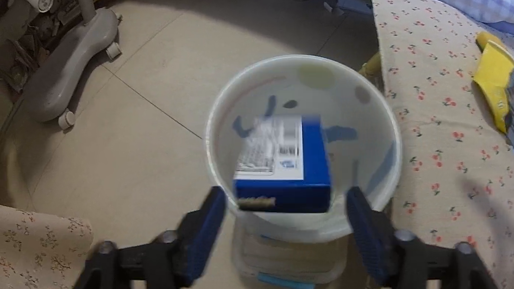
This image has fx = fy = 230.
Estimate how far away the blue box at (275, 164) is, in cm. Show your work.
Real size ≈ 4.7 cm
Opposite edges: (237, 164), (328, 164)
Size in the image = 328 − 237 = 91 px
Distance = focal length × real size / size in the image = 230 × 4.7 / 91 = 11.9 cm
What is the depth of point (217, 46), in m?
0.673
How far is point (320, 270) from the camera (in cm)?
30.1
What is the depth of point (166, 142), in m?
0.518
